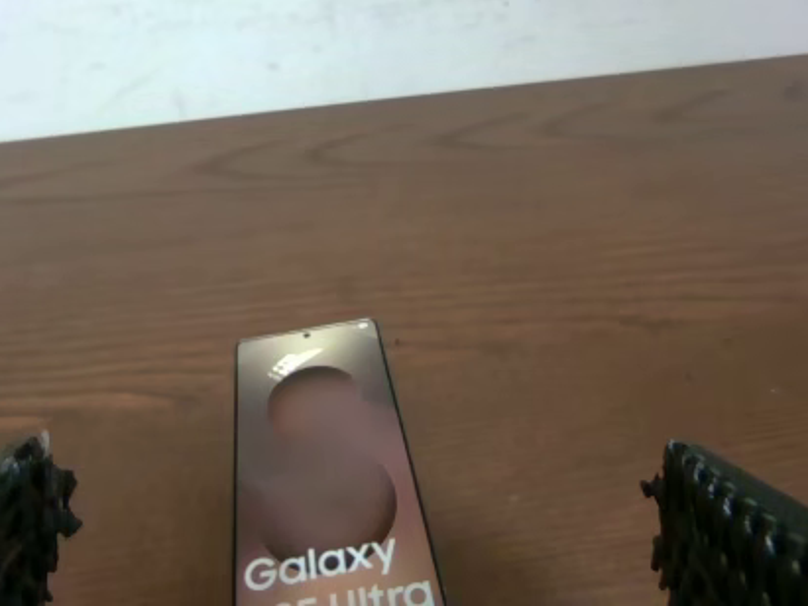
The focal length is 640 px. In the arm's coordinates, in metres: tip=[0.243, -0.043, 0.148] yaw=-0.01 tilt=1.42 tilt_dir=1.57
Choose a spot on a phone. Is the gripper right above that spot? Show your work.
Phone: pixel (331, 528)
Where the gripper would land: below the image
Gap right in the image: about -0.022 m
Gap up in the image: about 0.085 m
Image right, in the arm's axes = (cos(yaw), sin(yaw)) = (cos(-0.01), sin(-0.01)) = (1.000, -0.010)
Image up, in the arm's axes = (-sin(yaw), cos(yaw)) = (0.010, 1.000)
Move = gap right * image right + gap up * image up = -0.022 * (1.000, -0.010) + 0.085 * (0.010, 1.000) = (-0.021, 0.085) m
New position = tip + move = (0.243, -0.043) + (-0.021, 0.085) = (0.222, 0.042) m
Distance to move = sqrt((-0.021)^2 + 0.085^2) = 0.088 m
Lined up (within 0.02 m)? 0.088 >= 0.02, so no
